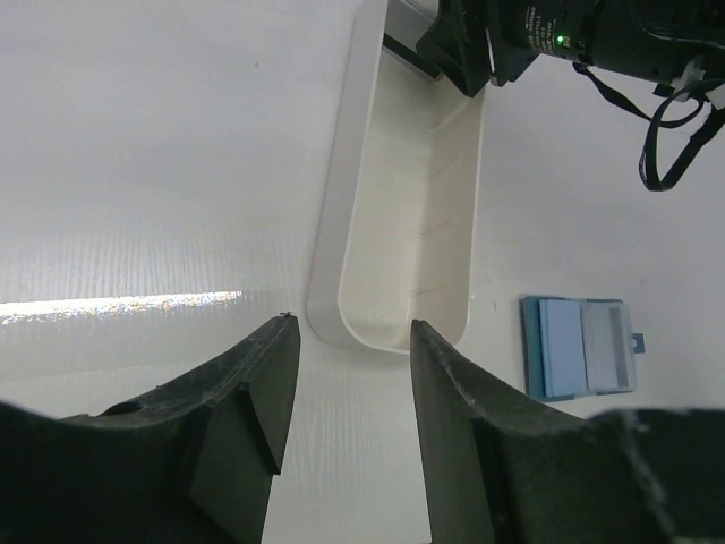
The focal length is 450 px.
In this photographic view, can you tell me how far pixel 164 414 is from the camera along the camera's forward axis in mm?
69

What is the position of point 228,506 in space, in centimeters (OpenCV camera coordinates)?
(-2.4, 4.0, 7.7)

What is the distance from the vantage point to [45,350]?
0.898 ft

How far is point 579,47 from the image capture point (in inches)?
10.45

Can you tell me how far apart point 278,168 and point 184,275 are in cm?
11.3

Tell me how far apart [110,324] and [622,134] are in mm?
610

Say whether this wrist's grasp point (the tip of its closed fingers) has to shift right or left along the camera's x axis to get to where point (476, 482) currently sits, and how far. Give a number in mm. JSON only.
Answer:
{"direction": "right", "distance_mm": 18}

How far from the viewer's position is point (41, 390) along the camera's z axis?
0.270 meters

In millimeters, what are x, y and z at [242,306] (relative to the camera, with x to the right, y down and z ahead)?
(-92, 22, 330)

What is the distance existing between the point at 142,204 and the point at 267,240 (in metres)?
0.092

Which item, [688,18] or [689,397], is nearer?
[688,18]

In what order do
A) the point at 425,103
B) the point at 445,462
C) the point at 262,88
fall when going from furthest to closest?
the point at 425,103, the point at 262,88, the point at 445,462

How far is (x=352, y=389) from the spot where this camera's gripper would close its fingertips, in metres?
0.220

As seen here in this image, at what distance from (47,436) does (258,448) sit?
0.062 m

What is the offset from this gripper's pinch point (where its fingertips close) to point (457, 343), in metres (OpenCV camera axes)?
(0.071, 0.033, 0.177)

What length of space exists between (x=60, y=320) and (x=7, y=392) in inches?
1.94

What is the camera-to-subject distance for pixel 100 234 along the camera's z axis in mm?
297

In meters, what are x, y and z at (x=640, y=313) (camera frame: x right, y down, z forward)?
(0.326, 0.044, 0.525)

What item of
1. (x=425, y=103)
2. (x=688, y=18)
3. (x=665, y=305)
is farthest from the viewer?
(x=665, y=305)

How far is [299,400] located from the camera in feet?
1.103

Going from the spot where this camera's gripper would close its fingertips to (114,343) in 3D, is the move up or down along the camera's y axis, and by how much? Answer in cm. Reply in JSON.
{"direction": "down", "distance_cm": 2.8}

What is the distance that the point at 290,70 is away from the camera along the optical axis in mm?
377

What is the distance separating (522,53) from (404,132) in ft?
0.435

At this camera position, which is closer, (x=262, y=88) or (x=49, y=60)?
(x=49, y=60)

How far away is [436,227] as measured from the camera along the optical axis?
38.3 cm

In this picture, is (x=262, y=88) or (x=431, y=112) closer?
(x=262, y=88)

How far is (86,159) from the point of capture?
30.0 centimetres
